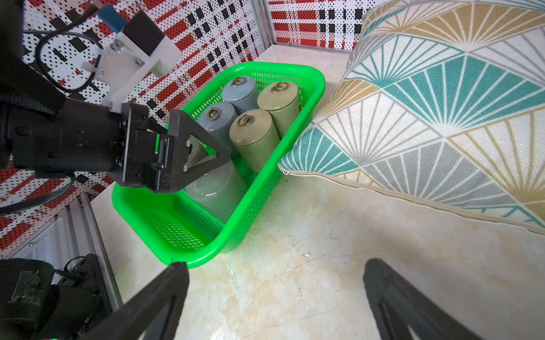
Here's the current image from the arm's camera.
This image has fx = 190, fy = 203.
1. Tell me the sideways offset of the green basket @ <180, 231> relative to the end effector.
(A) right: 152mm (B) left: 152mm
(B)
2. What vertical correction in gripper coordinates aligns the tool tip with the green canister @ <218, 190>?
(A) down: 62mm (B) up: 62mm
(A)
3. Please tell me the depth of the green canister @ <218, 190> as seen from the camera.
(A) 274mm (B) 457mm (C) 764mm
(A)
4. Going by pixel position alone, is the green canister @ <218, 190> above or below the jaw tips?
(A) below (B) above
(B)
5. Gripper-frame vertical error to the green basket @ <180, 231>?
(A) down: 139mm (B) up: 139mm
(A)
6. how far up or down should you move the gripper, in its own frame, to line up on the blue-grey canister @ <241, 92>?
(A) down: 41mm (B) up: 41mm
(B)
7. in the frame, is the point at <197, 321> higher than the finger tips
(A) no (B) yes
(A)
